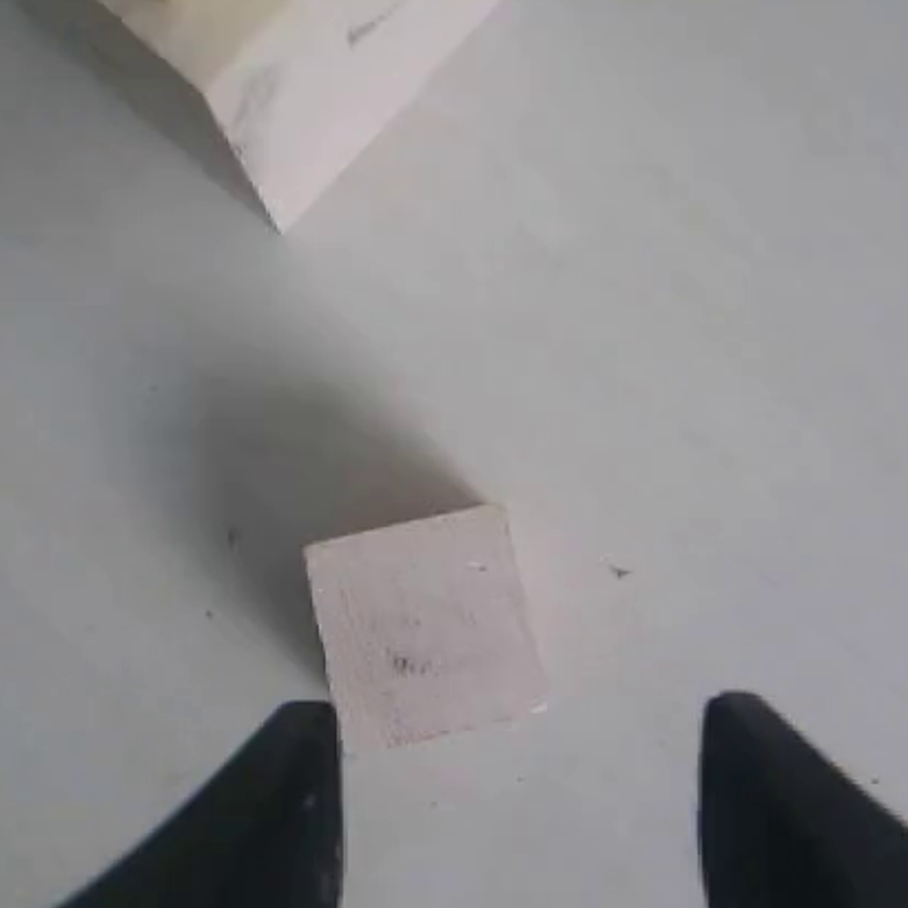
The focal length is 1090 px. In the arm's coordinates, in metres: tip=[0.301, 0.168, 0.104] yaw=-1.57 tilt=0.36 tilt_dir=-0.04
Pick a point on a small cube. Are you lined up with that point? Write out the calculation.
Small cube: pixel (419, 601)
Where the gripper would land: (500, 663)
Error right in the picture ≈ -0.015 m
Error up in the picture ≈ 0.011 m
Picture right, in the arm's axes = (cos(yaw), sin(yaw)) = (cos(-1.57), sin(-1.57)) = (0.001, -1.000)
Picture up, in the arm's axes = (-sin(yaw), cos(yaw)) = (1.000, 0.001)
Move = error right × picture right + error up × picture up = -0.015 × (0.001, -1.000) + 0.011 × (1.000, 0.001) = (0.011, 0.015) m
Target = tip + move = (0.301, 0.168) + (0.011, 0.015) = (0.312, 0.183) m
Distance to move = √(0.011² + 0.015²) = 0.019 m
Lined up (within 0.02 m)? 0.019 < 0.02, so yes
